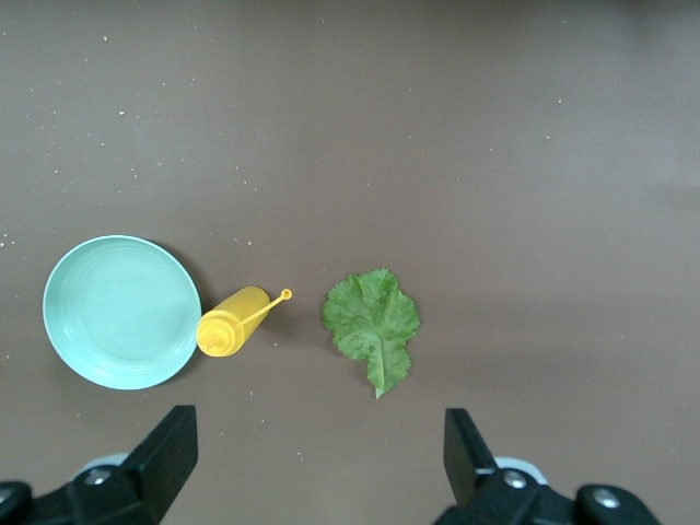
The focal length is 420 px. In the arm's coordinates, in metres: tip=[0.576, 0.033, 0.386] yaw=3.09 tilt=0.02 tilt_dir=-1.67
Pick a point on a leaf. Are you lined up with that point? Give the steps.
Leaf: at (370, 317)
Going straight down, the gripper lands at: (341, 282)
Error right in the picture ≈ 0.036 m
Error up in the picture ≈ -0.045 m
Picture right, in the arm's axes = (cos(yaw), sin(yaw)) = (cos(3.09), sin(3.09)) = (-0.999, 0.052)
Picture up, in the arm's axes = (-sin(yaw), cos(yaw)) = (-0.052, -0.999)
Move = error right × picture right + error up × picture up = 0.036 × (-0.999, 0.052) + (-0.045) × (-0.052, -0.999) = (-0.034, 0.047) m
Goal = tip + move = (0.576, 0.033) + (-0.034, 0.047) = (0.542, 0.080) m
Distance to move = √((-0.034)² + 0.047²) = 0.058 m
Lined up (within 0.02 m)? 0.058 ≥ 0.02, so no
